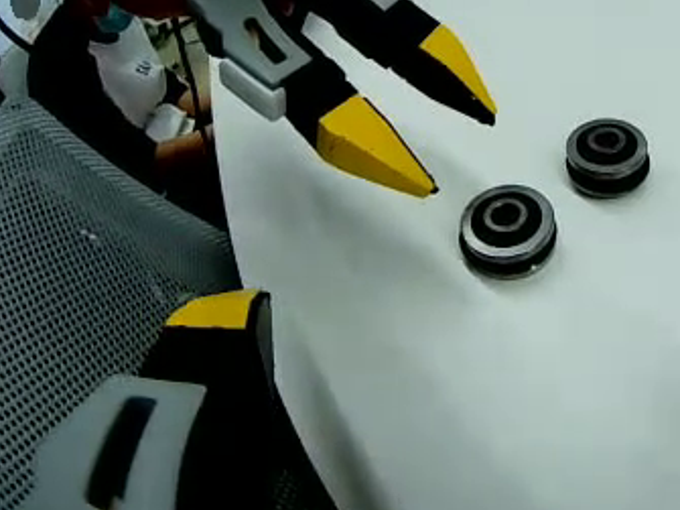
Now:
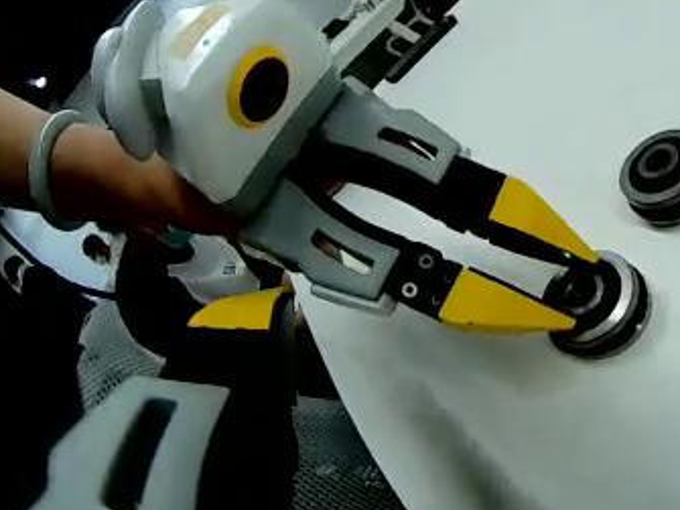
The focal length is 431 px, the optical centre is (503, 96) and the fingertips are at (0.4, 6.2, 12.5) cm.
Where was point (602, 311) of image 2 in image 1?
[513, 237]
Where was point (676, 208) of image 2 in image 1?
[605, 183]
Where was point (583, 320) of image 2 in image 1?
[493, 236]
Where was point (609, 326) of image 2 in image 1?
[512, 253]
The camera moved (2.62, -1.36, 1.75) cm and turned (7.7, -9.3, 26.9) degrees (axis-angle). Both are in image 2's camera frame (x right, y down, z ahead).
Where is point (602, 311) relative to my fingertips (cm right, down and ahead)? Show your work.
In image 1: (513, 237)
Lens distortion: too large to triangulate
Depth by eye ≈ 13.8 cm
Right of the camera ≈ 3.5 cm
Down from the camera ≈ 7.7 cm
From the fingertips = (right, down, depth) - fingertips = (3.5, 7.7, 13.8) - (0.4, 6.2, 12.5) = (3.1, 1.5, 1.3) cm
If I closed now, would that point be between the fingertips? maybe
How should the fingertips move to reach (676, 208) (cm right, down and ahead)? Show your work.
In image 1: (605, 183)
Lens distortion: too large to triangulate
Depth by eye ≈ 16.2 cm
Right of the camera ≈ 7.1 cm
Down from the camera ≈ 4.6 cm
From the fingertips = (right, down, depth) - fingertips = (7.1, 4.6, 16.2) - (0.4, 6.2, 12.5) = (6.7, -1.6, 3.7) cm
If I closed now, would that point be between the fingertips? no
